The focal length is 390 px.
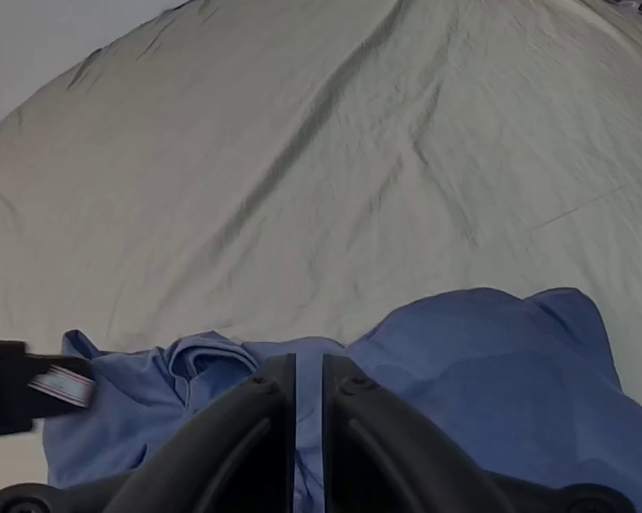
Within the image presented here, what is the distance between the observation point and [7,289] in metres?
0.45

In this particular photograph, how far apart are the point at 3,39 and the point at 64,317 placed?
1.43 meters

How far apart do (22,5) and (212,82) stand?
1.15 m

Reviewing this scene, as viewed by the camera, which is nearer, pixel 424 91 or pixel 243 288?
pixel 243 288

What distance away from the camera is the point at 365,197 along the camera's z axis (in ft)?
1.06

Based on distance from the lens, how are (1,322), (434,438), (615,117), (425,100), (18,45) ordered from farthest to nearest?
1. (18,45)
2. (1,322)
3. (425,100)
4. (615,117)
5. (434,438)

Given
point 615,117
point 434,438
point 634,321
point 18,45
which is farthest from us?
point 18,45

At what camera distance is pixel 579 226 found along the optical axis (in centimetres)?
24.0

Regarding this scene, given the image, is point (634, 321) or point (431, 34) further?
point (431, 34)

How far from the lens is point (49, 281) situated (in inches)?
16.35

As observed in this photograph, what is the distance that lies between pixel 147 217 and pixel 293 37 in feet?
1.29

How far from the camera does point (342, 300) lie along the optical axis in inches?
10.90

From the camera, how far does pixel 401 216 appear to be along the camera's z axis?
0.30 m

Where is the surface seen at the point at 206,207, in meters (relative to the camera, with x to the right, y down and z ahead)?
(-0.120, -0.050, 0.388)

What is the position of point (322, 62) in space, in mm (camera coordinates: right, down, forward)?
(3, -266, 487)

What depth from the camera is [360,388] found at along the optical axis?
9.1cm

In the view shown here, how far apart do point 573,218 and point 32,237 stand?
690mm

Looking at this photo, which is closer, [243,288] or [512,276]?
[512,276]

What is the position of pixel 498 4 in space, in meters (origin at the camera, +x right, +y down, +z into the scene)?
(0.265, -0.355, 0.440)

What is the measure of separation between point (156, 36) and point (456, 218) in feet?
3.51

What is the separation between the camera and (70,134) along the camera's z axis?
27.94 inches

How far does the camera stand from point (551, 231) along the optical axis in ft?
0.81

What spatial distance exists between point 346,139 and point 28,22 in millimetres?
1462
